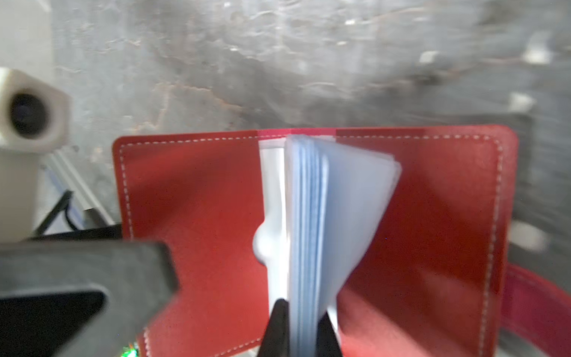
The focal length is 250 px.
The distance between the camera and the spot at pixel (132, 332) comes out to 6.9 cm.
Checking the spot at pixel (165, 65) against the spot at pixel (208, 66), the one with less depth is the spot at pixel (208, 66).
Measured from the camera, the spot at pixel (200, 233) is 10.9 cm away.
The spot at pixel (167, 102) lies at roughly 19.1 cm from the camera.
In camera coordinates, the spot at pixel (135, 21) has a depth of 19.9 cm.
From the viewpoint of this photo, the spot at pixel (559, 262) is 7.1 cm away.
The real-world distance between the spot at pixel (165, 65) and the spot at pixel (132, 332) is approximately 16.7 cm.
